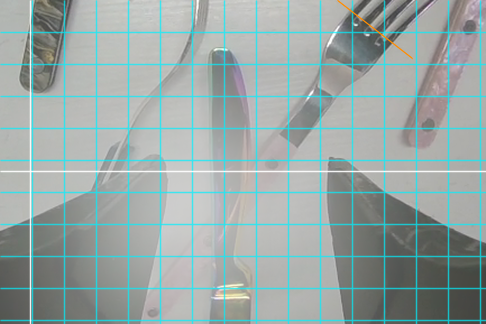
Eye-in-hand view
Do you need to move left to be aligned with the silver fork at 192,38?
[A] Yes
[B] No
A
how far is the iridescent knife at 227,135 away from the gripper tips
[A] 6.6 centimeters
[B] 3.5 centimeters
B
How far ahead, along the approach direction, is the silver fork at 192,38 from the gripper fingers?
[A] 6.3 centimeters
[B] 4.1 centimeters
A
